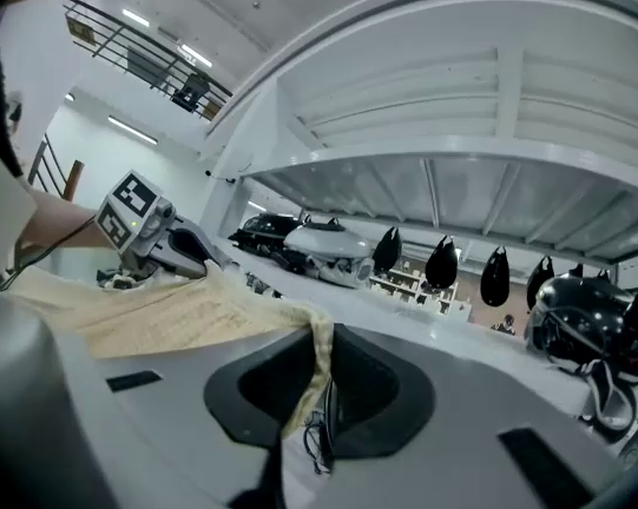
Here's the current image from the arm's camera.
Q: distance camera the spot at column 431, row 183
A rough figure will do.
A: 18 in.
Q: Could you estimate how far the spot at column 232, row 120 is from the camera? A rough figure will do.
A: 64 in.
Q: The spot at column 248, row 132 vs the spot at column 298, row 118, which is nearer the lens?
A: The spot at column 248, row 132.
